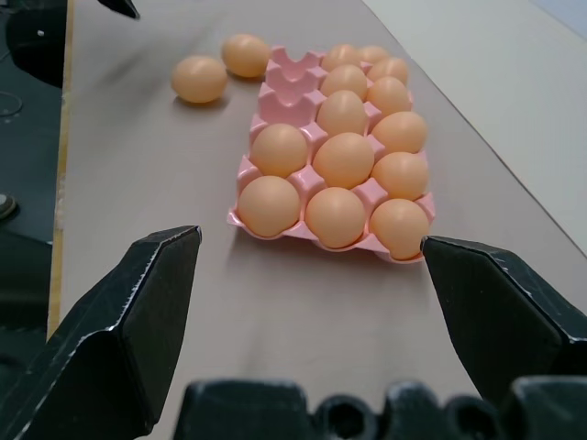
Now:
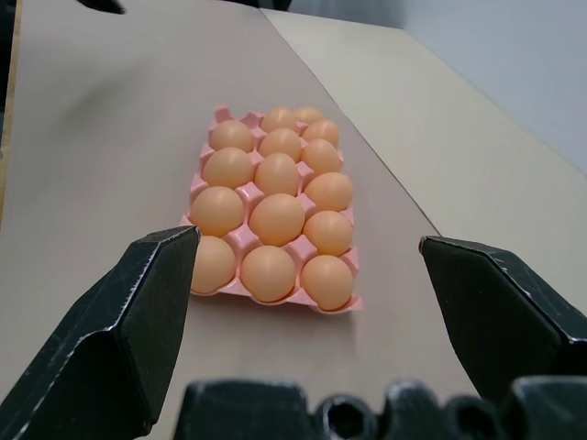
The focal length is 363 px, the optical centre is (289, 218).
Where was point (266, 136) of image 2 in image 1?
[328, 75]
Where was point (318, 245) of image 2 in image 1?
[389, 188]
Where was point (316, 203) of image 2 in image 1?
[386, 144]
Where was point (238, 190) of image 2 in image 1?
[301, 130]
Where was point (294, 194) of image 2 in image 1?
[362, 134]
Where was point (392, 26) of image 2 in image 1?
out of view
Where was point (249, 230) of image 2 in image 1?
[314, 172]
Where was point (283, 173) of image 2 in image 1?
[349, 113]
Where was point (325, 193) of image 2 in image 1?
[395, 134]
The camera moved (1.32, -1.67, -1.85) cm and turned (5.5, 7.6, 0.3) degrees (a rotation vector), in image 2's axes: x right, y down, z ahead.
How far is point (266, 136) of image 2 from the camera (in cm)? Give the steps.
Same point in image 1: (328, 75)
Lens distortion: small
Corrected for the turn = (328, 75) rotated by (-5.5, -7.6, -0.3) degrees = (279, 114)
Parallax in y = 114 - 136 = -22 px
Pixels from centre = 114 - 218 = -104 px
Depth = (focal length * move down - pixels from centre * move ahead) / parallax = (363 * (-1.67) - (-104) * (-1.85)) / (-22) = (-606.21 - 192.4) / (-22) = -798.61 / (-22) = 36.3 cm
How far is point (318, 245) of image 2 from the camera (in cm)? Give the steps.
Same point in image 1: (389, 188)
Lens distortion: small
Corrected for the turn = (389, 188) rotated by (-5.5, -7.6, -0.3) degrees = (338, 223)
Parallax in y = 223 - 245 = -22 px
Pixels from centre = 223 - 218 = 5 px
Depth = (focal length * move down - pixels from centre * move ahead) / parallax = (363 * (-1.67) - 5 * (-1.85)) / (-22) = (-606.21 - (-9.25)) / (-22) = -596.96 / (-22) = 27.1 cm
